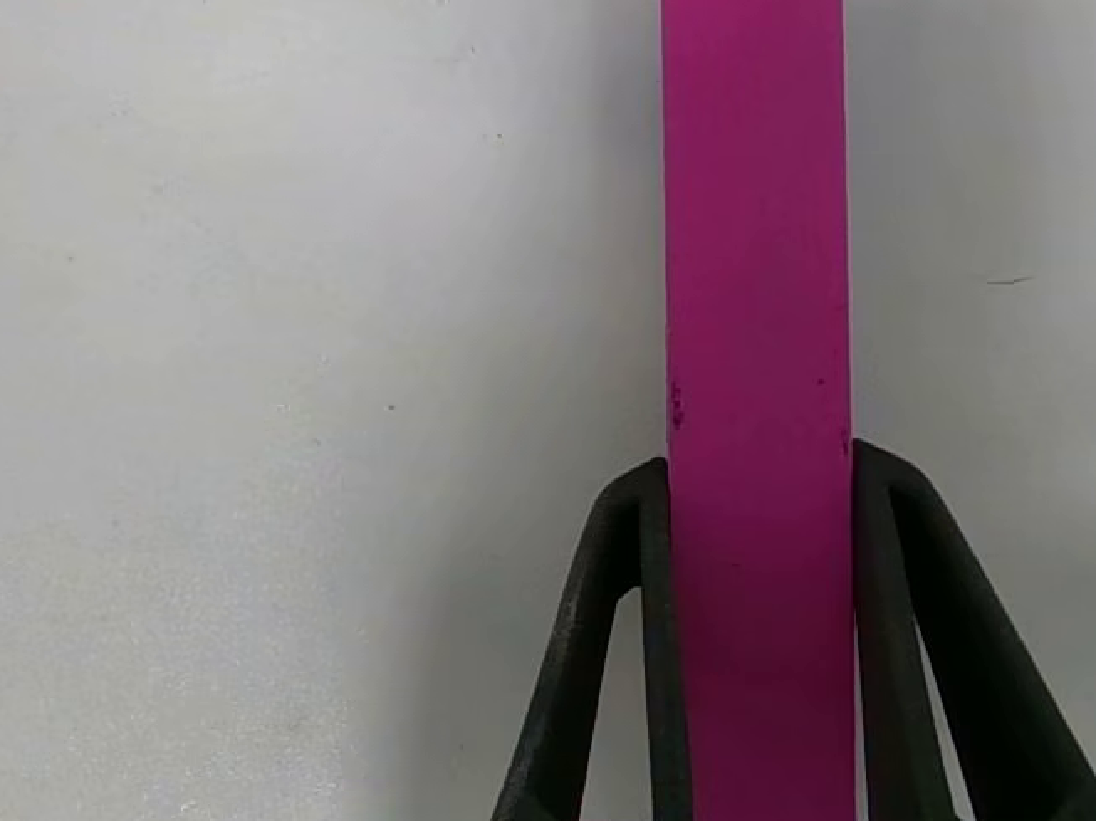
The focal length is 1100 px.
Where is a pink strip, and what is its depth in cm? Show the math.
Position in the image: (757, 269)
Opposite edges: (670, 469), (850, 466)
Size in the image = √((850 - 670)² + (469 - 466)²) = 180 px
Actual size ≈ 1.9 cm
Depth = focal length × actual size / size in the image = 1100 × 1.9 / 180 = 11.6 cm
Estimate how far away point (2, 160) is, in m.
0.131
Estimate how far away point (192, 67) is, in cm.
13.1
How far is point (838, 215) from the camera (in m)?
0.112
